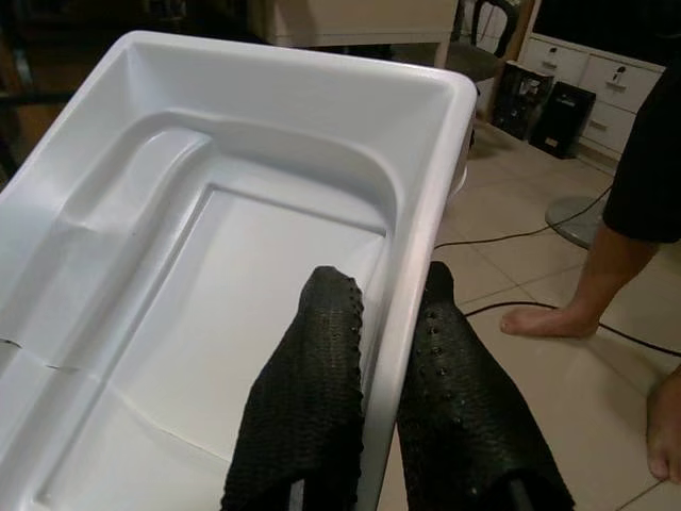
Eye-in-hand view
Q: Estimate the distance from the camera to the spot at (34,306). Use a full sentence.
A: Seen from the camera, the spot at (34,306) lies at a depth of 0.125 metres.
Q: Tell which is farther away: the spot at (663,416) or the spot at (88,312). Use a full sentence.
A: In this photo, of the spot at (663,416) and the spot at (88,312), the more distant one is the spot at (663,416).
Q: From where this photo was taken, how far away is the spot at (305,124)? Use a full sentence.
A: From the lens, the spot at (305,124) is about 0.127 metres away.
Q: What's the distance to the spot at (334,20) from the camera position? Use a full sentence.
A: The spot at (334,20) appears at a camera distance of 1.127 metres.
